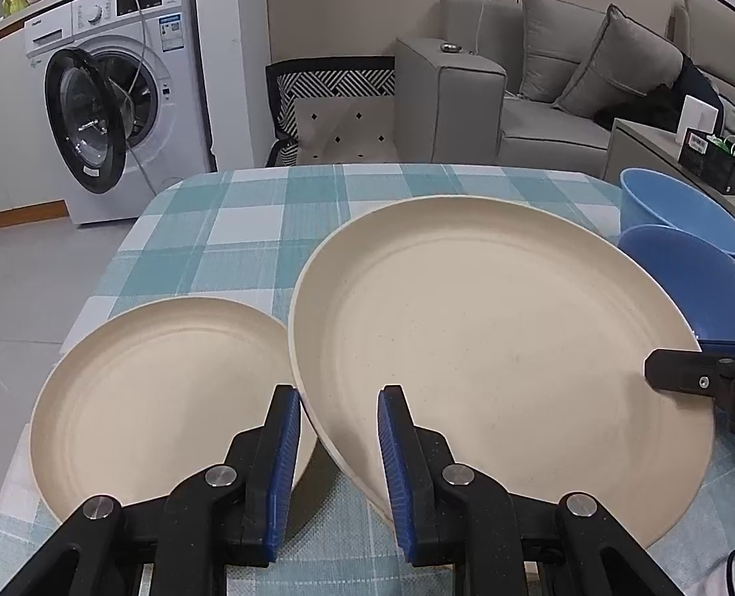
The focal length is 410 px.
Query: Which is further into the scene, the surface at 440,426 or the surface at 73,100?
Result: surface at 73,100
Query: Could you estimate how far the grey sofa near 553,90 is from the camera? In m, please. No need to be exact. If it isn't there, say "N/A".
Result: 1.28
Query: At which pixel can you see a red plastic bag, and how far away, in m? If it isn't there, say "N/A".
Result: N/A
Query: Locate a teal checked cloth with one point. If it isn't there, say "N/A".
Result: 252,236
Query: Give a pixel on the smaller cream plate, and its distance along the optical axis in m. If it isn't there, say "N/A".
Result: 160,397, 0.24 meters
